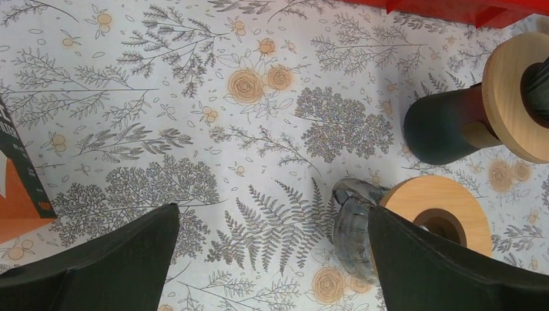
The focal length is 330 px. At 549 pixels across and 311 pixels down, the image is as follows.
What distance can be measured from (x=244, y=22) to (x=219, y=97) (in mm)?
94

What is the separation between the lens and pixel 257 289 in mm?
337

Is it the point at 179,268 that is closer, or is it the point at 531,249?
the point at 179,268

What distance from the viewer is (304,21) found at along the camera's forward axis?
15.84 inches

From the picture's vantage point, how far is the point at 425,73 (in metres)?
0.439

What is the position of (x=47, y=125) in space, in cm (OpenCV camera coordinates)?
(-21.3, -2.8, 31.2)

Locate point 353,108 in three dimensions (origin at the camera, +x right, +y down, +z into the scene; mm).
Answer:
(96, -57, 402)

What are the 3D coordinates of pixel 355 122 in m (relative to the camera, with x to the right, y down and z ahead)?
(0.097, -0.039, 0.399)

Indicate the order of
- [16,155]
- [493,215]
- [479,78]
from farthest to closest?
1. [479,78]
2. [493,215]
3. [16,155]

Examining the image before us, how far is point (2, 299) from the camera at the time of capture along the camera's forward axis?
0.178 feet

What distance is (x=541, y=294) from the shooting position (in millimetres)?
51

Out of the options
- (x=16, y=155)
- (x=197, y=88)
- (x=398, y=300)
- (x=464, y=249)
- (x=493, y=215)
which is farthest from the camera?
(x=493, y=215)

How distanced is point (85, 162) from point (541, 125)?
41.4 centimetres

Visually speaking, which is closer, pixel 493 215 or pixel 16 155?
pixel 16 155

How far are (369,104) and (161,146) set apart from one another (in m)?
0.249

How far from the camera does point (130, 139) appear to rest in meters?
0.329

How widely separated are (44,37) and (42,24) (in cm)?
1.3

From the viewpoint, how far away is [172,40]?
1.168ft

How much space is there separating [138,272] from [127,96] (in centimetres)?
26.8

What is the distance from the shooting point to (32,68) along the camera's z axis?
317mm

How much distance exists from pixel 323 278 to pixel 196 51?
28.2cm

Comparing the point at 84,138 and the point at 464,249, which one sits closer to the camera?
the point at 464,249

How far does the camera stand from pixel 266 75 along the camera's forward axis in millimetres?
378
